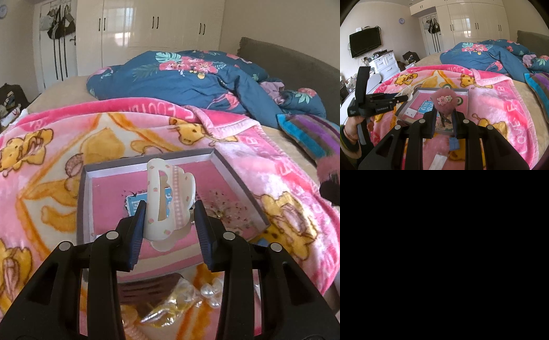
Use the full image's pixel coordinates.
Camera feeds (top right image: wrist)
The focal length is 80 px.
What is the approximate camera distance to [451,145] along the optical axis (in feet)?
0.62

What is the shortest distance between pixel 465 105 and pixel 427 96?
0.21 m

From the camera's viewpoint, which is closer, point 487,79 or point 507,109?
point 507,109

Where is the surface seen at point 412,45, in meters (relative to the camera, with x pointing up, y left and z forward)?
(1.421, 1.107, 2.456)

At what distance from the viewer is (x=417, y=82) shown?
0.60m

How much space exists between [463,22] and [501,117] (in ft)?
8.79

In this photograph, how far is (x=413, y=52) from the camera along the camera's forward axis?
2181 mm

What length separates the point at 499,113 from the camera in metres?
0.26

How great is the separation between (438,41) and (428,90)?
3.11 meters

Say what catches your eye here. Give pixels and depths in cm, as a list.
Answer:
- fluffy pink pom-pom hair clip (444, 103): 9.6 cm
- cream clip (407, 90): 23.1 cm

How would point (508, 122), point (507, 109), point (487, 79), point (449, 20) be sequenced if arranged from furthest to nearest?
point (449, 20) > point (487, 79) > point (507, 109) > point (508, 122)

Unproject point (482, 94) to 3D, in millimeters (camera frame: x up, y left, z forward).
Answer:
(-41, -185, 356)

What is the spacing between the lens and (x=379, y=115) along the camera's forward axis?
1.049 feet

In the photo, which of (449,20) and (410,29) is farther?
(410,29)

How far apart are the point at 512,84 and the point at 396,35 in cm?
264.7

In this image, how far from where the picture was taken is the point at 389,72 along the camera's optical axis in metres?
1.33

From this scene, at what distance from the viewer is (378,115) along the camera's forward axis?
1.046 ft

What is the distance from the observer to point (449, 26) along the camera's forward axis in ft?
6.73
